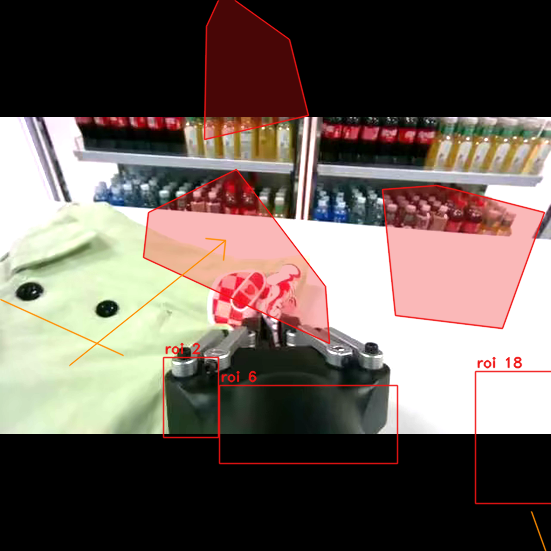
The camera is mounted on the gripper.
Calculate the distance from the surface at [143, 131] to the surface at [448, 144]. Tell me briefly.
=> About 119.9 cm, straight-line.
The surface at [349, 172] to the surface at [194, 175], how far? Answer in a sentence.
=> They're about 77.2 cm apart.
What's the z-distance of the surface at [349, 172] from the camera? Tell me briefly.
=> About 113.0 cm.
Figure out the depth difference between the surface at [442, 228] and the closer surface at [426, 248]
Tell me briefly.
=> by 88.1 cm
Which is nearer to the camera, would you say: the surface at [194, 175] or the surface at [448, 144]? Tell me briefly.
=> Looks like the surface at [448, 144].
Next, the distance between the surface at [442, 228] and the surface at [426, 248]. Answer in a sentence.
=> It's about 104.2 cm.
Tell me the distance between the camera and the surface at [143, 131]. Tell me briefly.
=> Maybe 113.2 cm.
